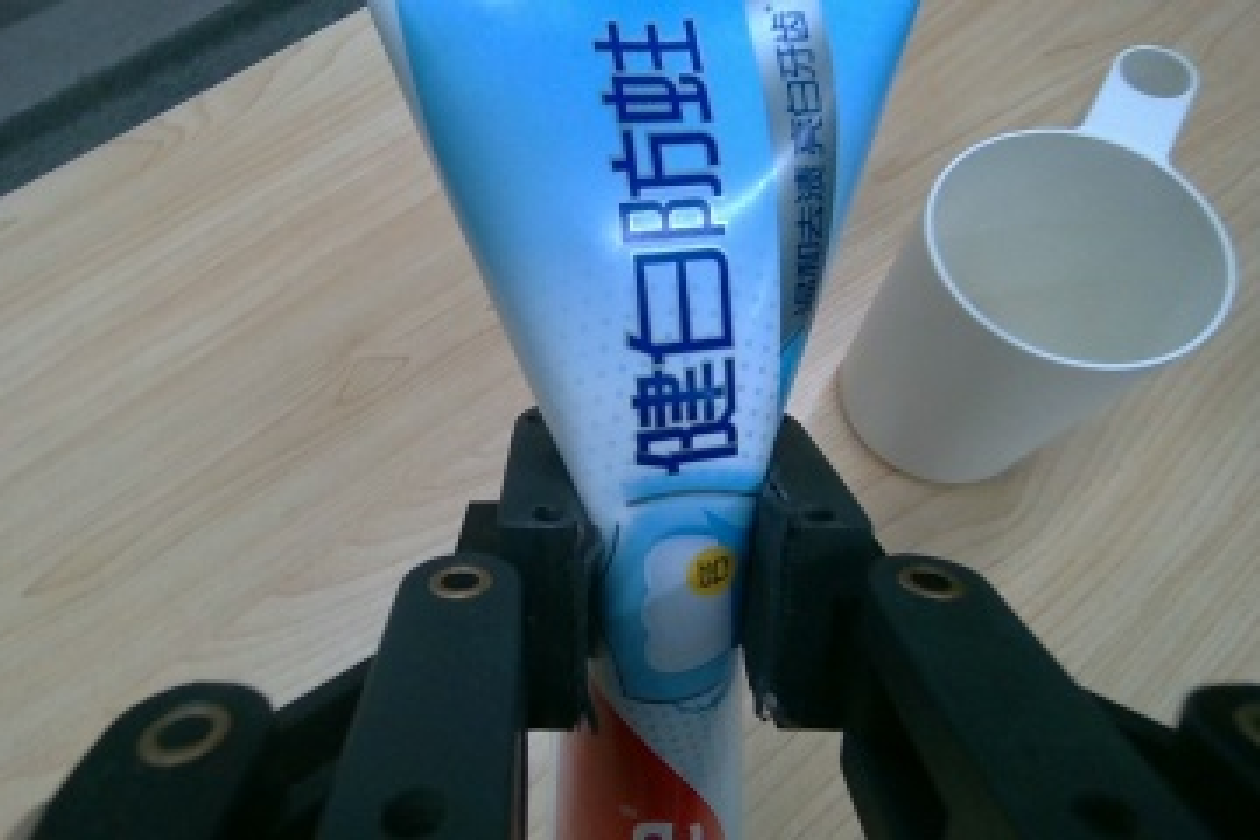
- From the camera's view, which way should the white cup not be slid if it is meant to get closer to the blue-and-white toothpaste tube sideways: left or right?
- Right.
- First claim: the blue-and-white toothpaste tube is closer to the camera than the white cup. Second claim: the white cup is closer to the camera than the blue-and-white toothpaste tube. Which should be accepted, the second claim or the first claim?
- The first claim.
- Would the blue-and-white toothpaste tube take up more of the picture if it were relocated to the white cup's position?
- No.
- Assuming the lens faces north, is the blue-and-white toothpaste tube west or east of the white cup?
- West.
